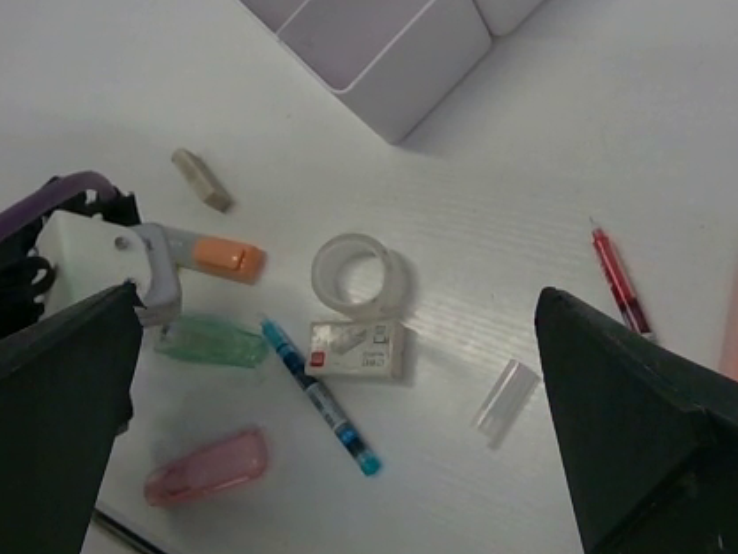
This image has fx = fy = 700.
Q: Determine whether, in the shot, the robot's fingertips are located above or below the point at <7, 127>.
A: below
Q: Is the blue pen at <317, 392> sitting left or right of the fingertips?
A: left
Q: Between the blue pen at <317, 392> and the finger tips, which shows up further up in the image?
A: the finger tips
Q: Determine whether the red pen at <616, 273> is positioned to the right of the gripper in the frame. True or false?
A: true
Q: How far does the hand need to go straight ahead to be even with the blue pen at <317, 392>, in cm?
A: 9.4cm
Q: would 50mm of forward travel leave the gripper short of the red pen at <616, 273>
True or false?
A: true
